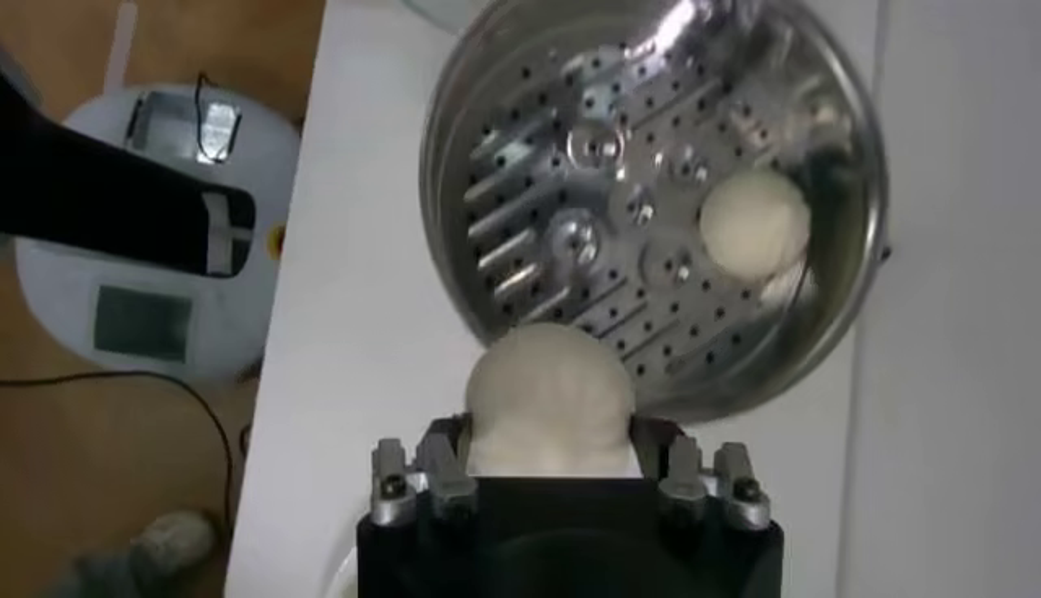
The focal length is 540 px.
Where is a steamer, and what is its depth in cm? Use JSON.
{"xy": [653, 195], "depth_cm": 39.5}
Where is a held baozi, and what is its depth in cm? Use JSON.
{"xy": [548, 398], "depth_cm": 22.8}
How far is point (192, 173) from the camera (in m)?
1.03
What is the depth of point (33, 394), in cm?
120.4
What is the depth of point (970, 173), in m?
0.58
